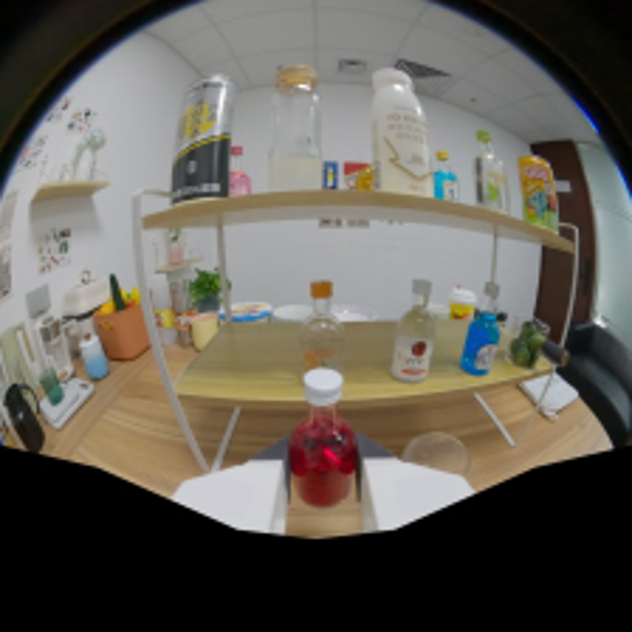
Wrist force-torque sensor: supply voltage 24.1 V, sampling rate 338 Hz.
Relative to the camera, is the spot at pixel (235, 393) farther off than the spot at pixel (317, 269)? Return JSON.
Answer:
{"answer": false}
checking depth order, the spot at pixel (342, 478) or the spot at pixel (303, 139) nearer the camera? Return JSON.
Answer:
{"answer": "spot at pixel (342, 478)"}
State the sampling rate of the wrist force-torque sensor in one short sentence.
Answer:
The sampling rate is 338 Hz.
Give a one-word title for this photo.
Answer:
Bottles
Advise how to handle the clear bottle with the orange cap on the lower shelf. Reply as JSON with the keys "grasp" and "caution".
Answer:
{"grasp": "close the jaws gently around the body", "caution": "keep it upright and avoid knocking the nearby bottles"}
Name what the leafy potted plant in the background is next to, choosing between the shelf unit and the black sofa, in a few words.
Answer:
The shelf unit
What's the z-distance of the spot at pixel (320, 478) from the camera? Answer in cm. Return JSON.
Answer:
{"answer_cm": 9.7}
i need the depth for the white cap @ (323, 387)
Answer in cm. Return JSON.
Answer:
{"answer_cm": 9.2}
